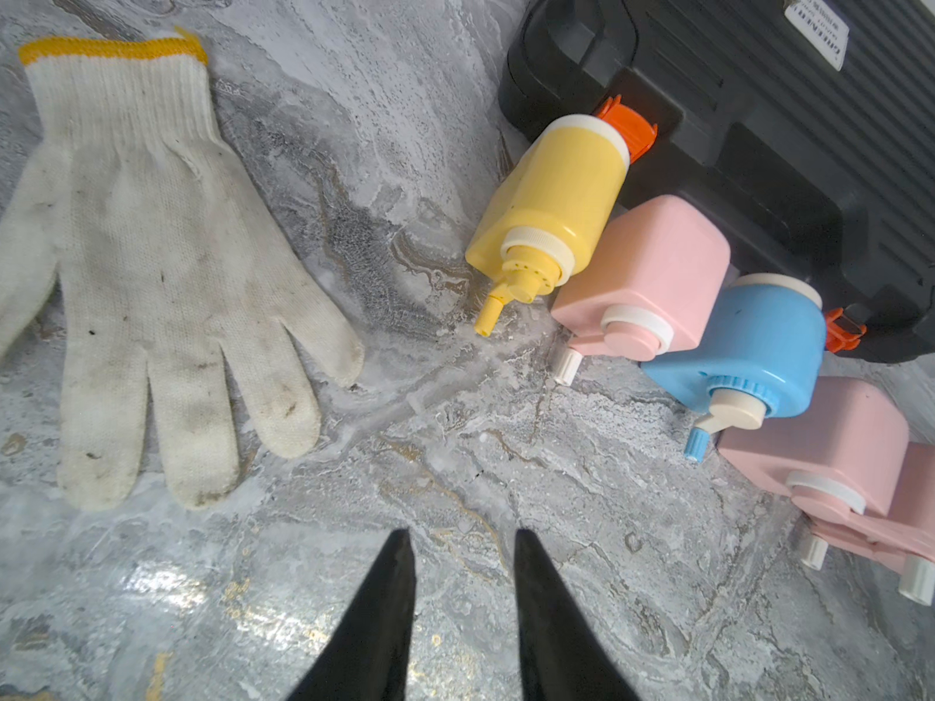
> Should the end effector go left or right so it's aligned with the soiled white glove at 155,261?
left
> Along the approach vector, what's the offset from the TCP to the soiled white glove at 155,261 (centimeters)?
11.5
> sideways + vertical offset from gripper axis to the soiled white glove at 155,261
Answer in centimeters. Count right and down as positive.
(-14.4, -3.3)
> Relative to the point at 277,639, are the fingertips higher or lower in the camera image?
higher
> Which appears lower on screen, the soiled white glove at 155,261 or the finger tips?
the finger tips
